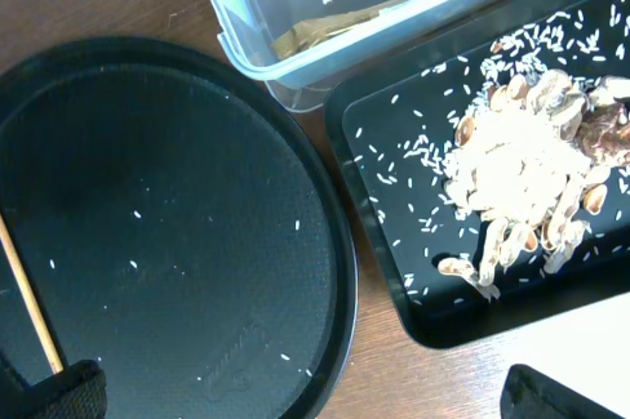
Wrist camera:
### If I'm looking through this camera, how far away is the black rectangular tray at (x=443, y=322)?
30 cm

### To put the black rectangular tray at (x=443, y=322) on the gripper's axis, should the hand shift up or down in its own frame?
down

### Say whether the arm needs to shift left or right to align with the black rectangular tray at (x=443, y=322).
right

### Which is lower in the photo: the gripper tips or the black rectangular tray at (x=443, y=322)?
the gripper tips

